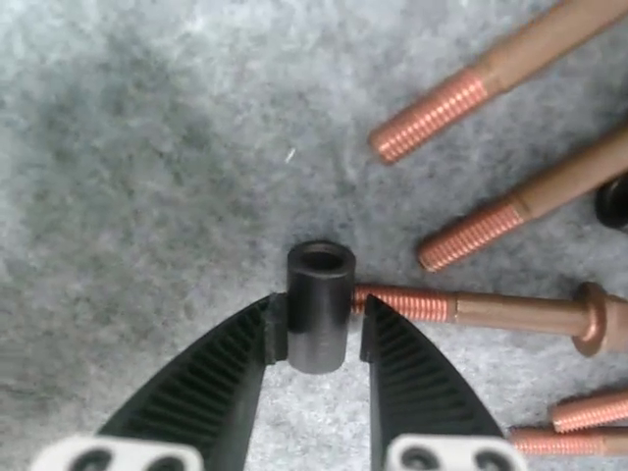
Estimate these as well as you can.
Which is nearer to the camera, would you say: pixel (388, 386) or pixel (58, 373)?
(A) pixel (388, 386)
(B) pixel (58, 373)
A
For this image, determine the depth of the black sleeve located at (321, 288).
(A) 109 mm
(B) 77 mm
A
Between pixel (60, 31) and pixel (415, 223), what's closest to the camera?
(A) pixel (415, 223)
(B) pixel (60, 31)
B
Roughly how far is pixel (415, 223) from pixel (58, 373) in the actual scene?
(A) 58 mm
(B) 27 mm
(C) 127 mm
C
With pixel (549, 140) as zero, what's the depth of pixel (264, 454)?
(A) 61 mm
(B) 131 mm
A
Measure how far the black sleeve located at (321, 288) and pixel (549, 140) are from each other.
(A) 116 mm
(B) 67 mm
B
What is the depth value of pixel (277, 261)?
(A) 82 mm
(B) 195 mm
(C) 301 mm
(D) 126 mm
D
